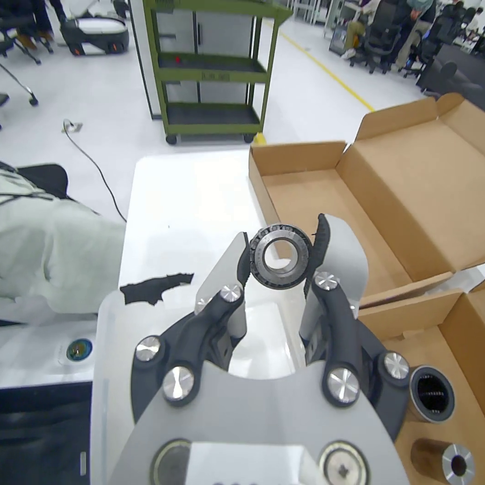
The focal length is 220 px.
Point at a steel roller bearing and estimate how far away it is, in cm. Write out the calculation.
Position in the image: (279, 278)
Edge pixels: (281, 224), (281, 289)
Span in pixels = 289 - 224 = 65 px
Real span: about 3.5 cm
Distance = focal length * real span / span in pixels = 220 * 3.5 / 65 = 11.8 cm
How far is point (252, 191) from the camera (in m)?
0.429
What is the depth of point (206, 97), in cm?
153.1
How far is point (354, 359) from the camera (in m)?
0.061
